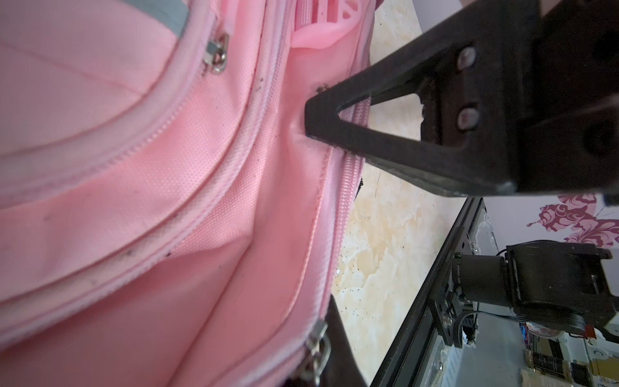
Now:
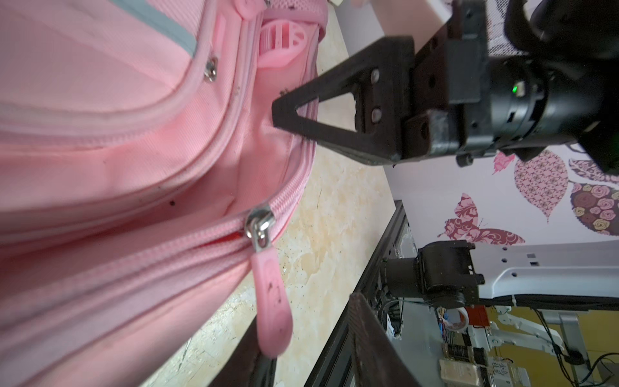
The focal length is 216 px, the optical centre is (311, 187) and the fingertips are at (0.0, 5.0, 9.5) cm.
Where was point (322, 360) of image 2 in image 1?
[382, 373]
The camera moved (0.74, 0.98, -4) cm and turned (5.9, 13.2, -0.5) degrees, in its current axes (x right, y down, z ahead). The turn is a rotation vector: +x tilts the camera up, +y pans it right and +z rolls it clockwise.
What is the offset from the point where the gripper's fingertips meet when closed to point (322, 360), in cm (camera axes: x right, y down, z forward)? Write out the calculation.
In image 1: (382, 373)
Lens distortion: small
Without the rotation = (382, 373) rotated by (-5.9, -13.2, 0.5) degrees = (332, 405)
Shift in y = 405 - 360 = 45 px
Pixels from centre = 405 - 187 = 218 px
Depth = (focal length * move down - pixels from centre * move ahead) / shift = (216 * 0.98 - 218 * (-4)) / 45 = (211.68 - (-872)) / 45 = 1083.68 / 45 = 24.1 cm
Right of the camera: about 1.3 cm
Down from the camera: about 18.1 cm
From the fingertips = (right, down, depth) - fingertips = (1.3, 18.1, 24.1) - (0.0, 5.0, 9.5) = (1.3, 13.1, 14.6) cm
Would closing now pinch that exact spot? no
